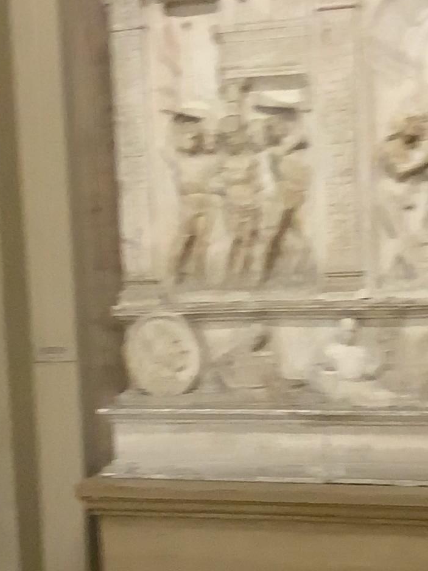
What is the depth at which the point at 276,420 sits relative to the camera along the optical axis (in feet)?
11.1

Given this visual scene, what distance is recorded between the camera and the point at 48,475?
3715mm

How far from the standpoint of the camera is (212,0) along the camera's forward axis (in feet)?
11.5

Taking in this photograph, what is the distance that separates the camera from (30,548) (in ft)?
11.9

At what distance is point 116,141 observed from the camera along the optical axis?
3656 mm

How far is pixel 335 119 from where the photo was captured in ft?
11.1

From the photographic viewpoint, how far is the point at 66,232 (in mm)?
3748

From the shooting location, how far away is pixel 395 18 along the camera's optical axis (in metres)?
3.34

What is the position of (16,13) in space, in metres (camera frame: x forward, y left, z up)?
(3.67, 0.72, 0.99)

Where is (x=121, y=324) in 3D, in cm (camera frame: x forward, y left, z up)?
(369, 35, -15)

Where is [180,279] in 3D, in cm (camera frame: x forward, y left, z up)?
(358, 12, 2)

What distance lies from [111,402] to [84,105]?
114cm

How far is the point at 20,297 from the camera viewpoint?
3.66 m
